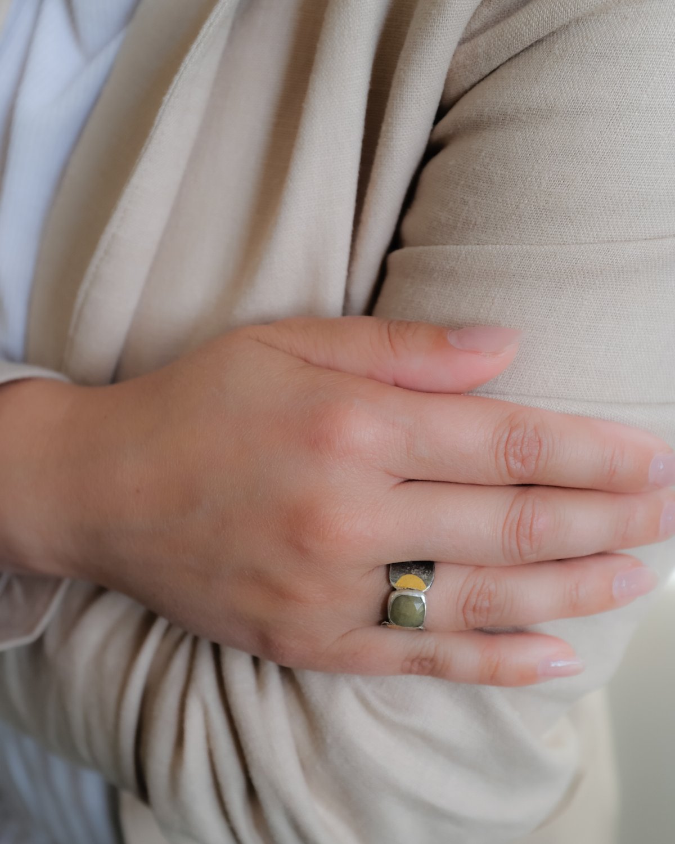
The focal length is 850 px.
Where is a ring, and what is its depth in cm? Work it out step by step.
Pixel: (408, 593)
Edge pixels: (401, 627), (416, 560)
Size in pixels = √((416 - 401)² + (627 - 560)²) = 69 px
True size ≈ 1.9 cm
Distance from the camera = focal length × true size / size in pixels = 850 × 1.9 / 69 = 23.4 cm
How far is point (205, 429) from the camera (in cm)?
24.2
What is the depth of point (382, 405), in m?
0.23
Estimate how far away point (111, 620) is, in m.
0.28
